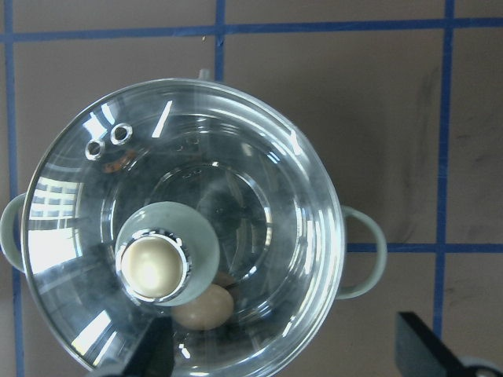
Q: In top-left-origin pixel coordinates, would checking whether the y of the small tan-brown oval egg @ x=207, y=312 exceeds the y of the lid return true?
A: yes
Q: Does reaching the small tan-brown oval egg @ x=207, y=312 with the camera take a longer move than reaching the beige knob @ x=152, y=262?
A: yes
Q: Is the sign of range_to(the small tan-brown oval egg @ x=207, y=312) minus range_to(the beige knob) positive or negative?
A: positive
